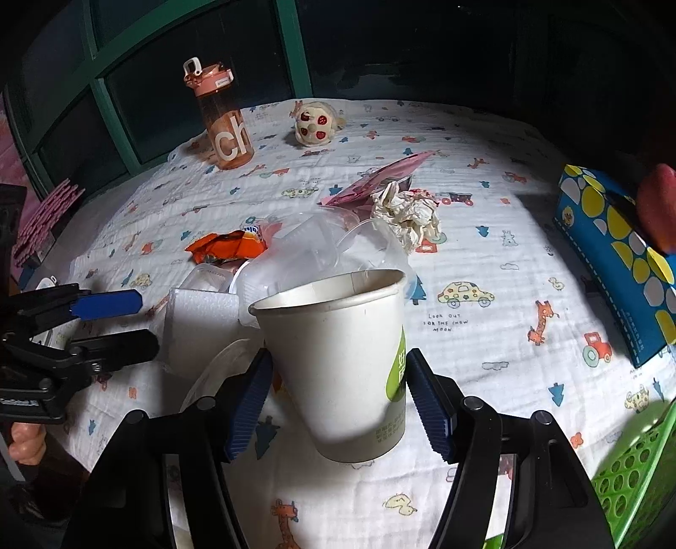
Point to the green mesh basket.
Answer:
[633,465]

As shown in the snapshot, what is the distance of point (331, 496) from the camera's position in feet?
0.394

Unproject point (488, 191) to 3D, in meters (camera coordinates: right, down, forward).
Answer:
(0.202, -0.129, 0.289)

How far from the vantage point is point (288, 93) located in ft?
1.665

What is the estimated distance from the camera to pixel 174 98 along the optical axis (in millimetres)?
476

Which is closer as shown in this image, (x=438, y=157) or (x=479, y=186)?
(x=479, y=186)

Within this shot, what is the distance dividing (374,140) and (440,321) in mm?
370

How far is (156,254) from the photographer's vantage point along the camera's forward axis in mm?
298

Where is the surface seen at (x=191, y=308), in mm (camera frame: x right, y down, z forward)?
(-97, 14, 153)

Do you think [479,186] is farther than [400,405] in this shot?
Yes

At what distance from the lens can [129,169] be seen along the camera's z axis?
1.962 ft

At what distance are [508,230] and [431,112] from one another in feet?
1.448

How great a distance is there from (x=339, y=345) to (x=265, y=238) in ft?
0.581

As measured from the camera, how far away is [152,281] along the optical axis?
0.267m

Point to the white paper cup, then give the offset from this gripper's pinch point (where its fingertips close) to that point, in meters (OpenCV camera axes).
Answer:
(338,338), offset (-0.001, -0.019, -0.042)

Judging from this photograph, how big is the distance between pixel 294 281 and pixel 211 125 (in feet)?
1.215

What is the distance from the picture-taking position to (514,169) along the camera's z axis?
12.72 inches

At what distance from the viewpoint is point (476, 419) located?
0.063 meters

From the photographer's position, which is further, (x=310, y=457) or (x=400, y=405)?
(x=310, y=457)
